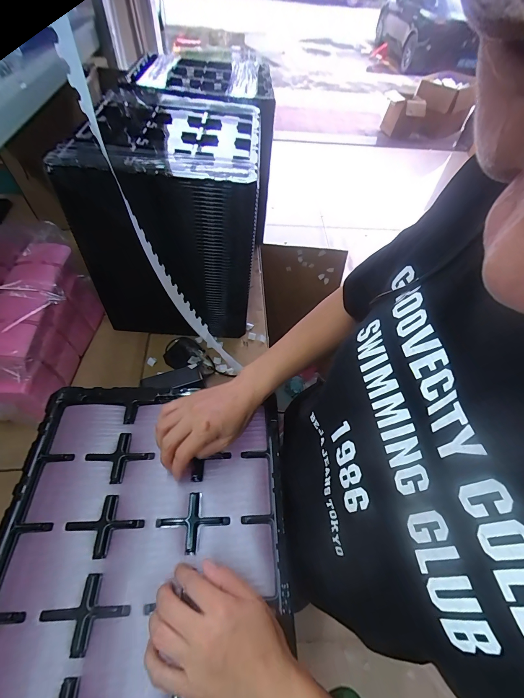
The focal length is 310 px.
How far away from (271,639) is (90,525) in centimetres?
23.9

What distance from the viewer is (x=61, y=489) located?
39.2 centimetres

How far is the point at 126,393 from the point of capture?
0.476m

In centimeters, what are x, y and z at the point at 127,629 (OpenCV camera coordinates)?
(-14.0, 29.3, 32.4)

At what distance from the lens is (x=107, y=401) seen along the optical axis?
468 mm

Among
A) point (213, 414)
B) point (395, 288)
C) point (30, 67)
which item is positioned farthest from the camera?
point (30, 67)

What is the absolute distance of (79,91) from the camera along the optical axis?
30.4 cm

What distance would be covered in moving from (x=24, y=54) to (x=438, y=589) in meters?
0.944

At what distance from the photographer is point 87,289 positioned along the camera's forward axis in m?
0.745

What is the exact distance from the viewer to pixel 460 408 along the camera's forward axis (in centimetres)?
19.0

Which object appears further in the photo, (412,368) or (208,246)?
(208,246)

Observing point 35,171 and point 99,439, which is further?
point 35,171

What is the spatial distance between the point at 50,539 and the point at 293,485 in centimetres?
33.8

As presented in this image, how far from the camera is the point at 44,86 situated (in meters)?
0.603

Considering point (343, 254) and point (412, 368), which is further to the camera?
point (343, 254)

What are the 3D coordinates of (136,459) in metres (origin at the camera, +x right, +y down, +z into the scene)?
(-0.172, 0.151, 0.426)

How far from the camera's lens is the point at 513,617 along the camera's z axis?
0.152 m

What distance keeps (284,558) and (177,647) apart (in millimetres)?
139

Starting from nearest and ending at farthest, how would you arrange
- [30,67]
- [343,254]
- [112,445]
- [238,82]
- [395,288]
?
1. [395,288]
2. [112,445]
3. [30,67]
4. [238,82]
5. [343,254]

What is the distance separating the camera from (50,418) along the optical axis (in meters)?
0.437

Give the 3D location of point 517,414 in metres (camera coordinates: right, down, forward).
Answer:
(0.140, 0.036, 0.171)

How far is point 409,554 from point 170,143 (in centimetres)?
72.8

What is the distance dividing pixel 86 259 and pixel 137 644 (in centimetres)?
62.5
